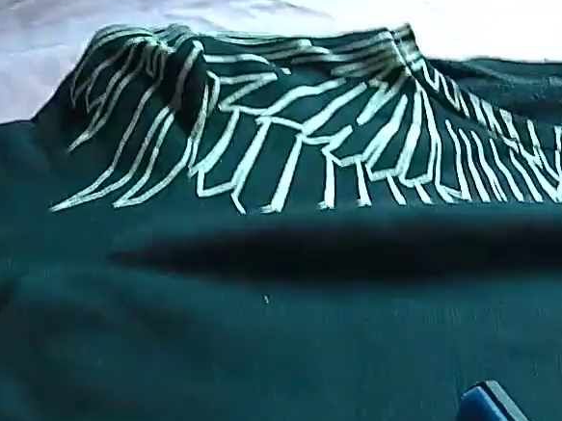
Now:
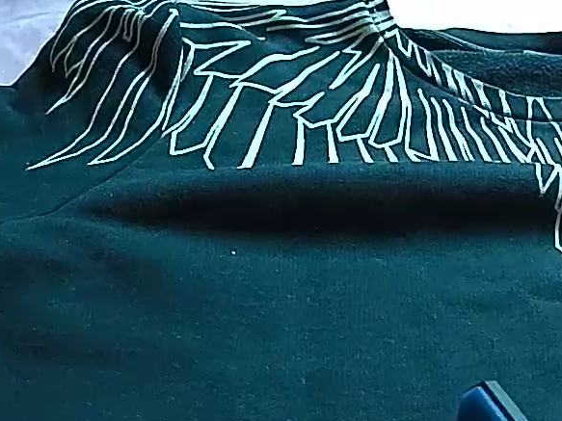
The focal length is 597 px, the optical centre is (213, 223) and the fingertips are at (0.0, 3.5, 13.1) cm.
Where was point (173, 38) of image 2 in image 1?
[198, 72]
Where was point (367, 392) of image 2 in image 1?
out of view
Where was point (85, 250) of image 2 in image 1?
[115, 300]
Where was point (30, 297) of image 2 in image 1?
[60, 349]
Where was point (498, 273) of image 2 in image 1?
[533, 316]
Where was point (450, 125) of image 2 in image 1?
[480, 160]
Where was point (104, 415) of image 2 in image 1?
out of view
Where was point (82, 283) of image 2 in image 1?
[113, 335]
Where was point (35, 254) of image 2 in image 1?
[63, 305]
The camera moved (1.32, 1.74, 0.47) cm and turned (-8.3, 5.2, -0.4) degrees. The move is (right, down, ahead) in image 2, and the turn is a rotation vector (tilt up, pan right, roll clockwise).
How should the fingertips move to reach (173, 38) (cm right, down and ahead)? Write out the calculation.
Match in image 1: (198, 72)
Lens distortion: too large to triangulate
Estimated depth: about 32.2 cm
Right of the camera: about -2.2 cm
Down from the camera: about -10.4 cm
From the fingertips = (right, down, depth) - fingertips = (-2.2, -10.4, 32.2) - (0.0, 3.5, 13.1) = (-2.2, -13.9, 19.1) cm
Between the fingers? no
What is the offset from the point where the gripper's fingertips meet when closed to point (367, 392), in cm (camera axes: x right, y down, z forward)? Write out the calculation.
Match in image 1: out of view, so can't triangulate
Estimated depth: about 20.3 cm
Right of the camera: about 5.5 cm
Down from the camera: about 6.1 cm
From the fingertips = (right, down, depth) - fingertips = (5.5, 6.1, 20.3) - (0.0, 3.5, 13.1) = (5.5, 2.6, 7.2) cm
Between the fingers? no
